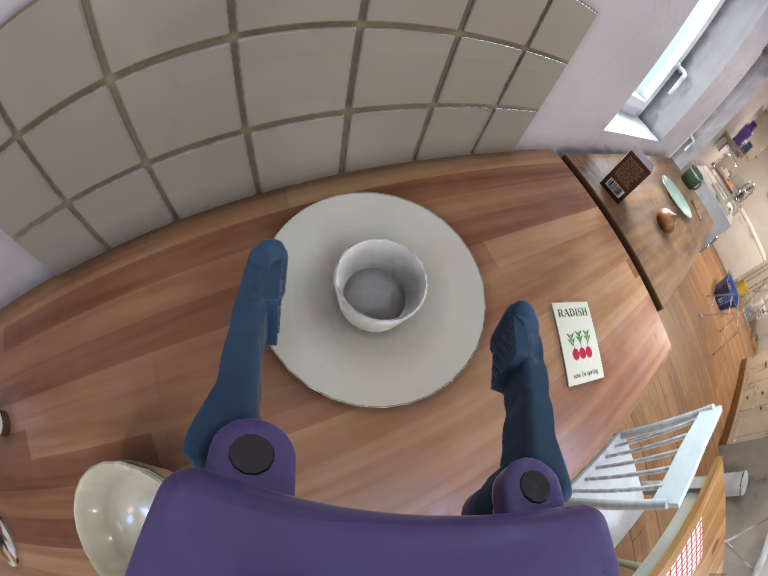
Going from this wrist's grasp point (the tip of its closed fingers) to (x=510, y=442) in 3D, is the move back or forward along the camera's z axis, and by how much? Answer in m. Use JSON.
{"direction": "back", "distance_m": 0.055}

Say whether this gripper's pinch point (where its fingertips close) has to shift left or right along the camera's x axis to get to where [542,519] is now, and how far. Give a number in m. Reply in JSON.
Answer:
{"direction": "right", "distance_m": 0.023}

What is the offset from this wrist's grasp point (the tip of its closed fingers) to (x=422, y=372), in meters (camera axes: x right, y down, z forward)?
(0.030, 0.075, 0.136)

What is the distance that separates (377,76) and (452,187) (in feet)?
0.634

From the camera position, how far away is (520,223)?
0.394m

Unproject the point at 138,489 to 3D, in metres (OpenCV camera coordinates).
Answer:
(-0.219, 0.179, 0.159)

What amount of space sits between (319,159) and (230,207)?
121mm

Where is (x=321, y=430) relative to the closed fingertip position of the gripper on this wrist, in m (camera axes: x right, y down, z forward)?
(-0.062, 0.124, 0.109)

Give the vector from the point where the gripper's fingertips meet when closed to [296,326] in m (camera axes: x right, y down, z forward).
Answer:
(-0.087, 0.032, 0.133)

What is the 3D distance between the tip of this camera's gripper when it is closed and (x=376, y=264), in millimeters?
174

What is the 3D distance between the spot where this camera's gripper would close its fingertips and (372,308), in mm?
159

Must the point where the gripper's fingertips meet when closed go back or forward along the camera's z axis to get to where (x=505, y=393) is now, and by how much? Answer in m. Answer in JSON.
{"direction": "back", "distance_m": 0.031}

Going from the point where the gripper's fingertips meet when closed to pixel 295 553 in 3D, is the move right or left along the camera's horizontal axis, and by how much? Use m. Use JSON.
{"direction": "left", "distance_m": 0.018}

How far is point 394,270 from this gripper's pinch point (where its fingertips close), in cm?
17.2

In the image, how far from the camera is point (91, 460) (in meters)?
0.169

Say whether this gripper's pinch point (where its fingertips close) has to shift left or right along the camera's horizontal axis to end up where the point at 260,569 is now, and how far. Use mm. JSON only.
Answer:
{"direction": "left", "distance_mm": 22}

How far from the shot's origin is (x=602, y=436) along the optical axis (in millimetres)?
284

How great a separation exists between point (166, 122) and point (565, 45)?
0.473 metres

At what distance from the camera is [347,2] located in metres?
0.162

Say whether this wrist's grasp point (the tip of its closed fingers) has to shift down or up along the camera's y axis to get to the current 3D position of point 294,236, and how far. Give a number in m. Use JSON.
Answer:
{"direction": "up", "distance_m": 0.058}
